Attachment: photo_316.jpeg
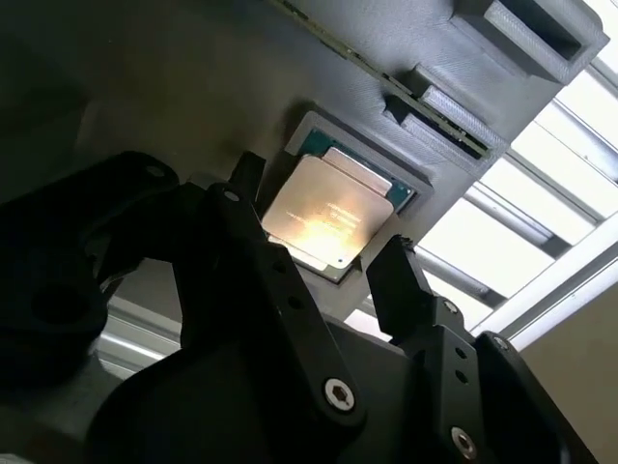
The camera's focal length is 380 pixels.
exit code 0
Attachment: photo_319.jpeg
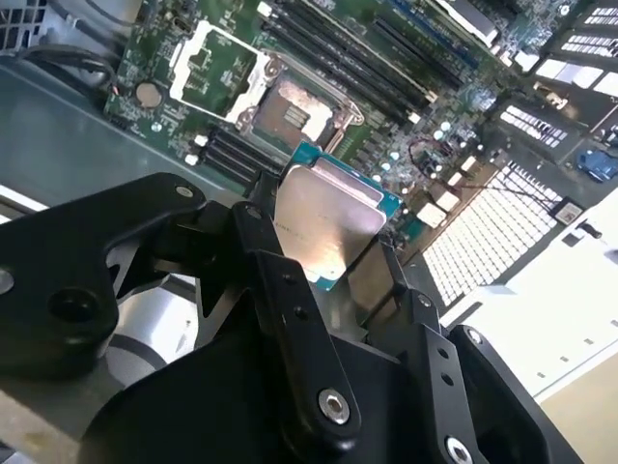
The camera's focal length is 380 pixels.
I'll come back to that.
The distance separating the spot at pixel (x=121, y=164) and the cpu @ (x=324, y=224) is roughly 0.266 m.
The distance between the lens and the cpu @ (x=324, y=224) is 0.142 m.
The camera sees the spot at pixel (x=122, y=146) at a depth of 0.331 m.
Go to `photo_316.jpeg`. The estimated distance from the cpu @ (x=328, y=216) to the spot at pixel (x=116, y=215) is 0.081 m.
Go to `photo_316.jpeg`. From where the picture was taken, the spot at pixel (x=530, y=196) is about 0.169 m away.
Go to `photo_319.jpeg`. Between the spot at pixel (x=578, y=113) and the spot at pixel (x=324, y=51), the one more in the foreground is the spot at pixel (x=578, y=113).
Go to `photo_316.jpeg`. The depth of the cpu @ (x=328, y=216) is 0.149 m.
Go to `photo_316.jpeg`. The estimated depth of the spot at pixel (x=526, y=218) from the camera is 0.174 m.
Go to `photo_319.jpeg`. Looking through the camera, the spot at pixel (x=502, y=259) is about 0.263 m away.
